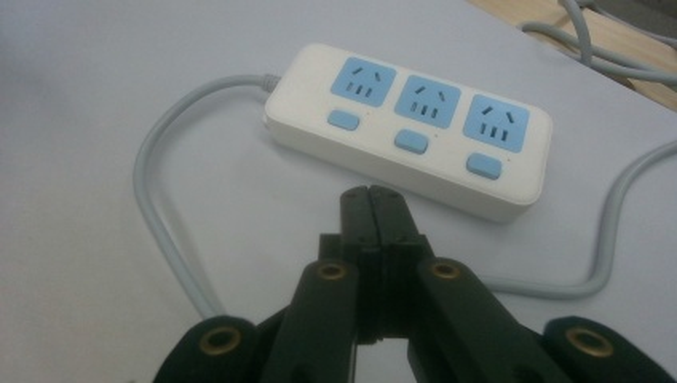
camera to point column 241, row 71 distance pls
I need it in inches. 10 in.
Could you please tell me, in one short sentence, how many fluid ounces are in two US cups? There are 16 US fluid ounces in two US cups.
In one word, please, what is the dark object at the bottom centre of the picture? Gripper
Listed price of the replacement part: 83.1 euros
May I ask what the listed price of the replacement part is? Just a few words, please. 83.1 euros
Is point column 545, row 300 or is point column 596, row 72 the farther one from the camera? Point column 596, row 72.
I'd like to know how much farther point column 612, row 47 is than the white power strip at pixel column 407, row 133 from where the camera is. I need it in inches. 4 in.
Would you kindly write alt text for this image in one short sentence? A dark robotic gripper points toward a white power strip with blue sockets on a pale surface.
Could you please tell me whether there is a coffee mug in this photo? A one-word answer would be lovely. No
